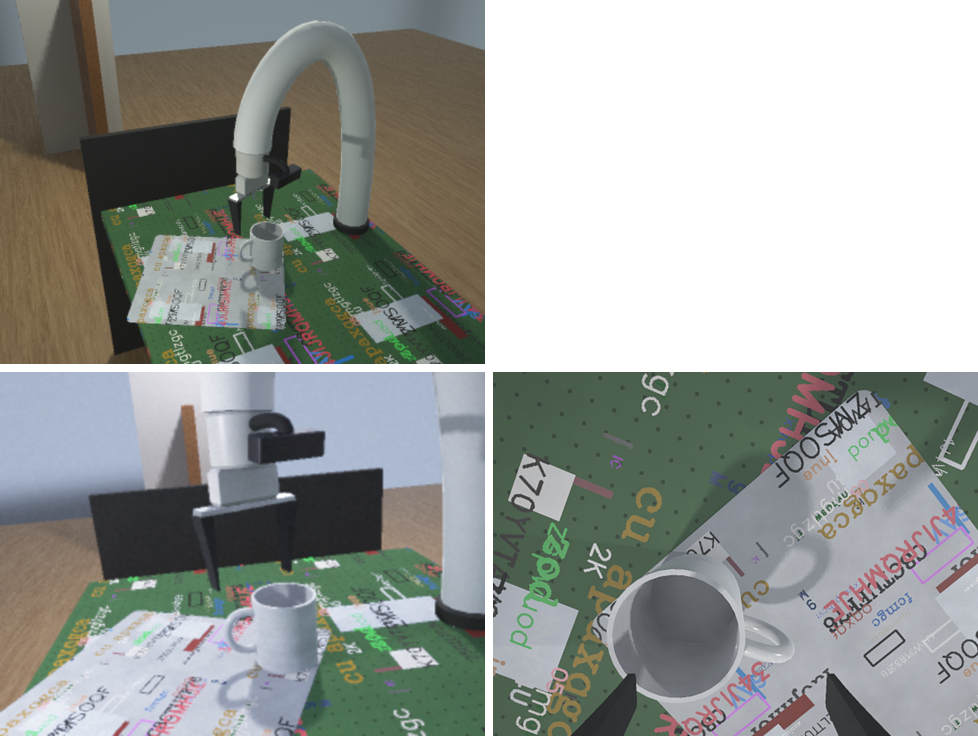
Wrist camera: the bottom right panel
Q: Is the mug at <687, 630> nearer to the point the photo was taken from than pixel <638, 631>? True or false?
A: False.
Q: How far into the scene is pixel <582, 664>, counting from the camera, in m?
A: 0.249m.
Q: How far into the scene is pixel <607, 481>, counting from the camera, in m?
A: 0.234m.
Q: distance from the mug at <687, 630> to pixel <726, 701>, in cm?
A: 7.0cm.
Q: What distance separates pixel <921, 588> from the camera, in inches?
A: 9.7in.
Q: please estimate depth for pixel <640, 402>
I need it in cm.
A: 22.9cm.
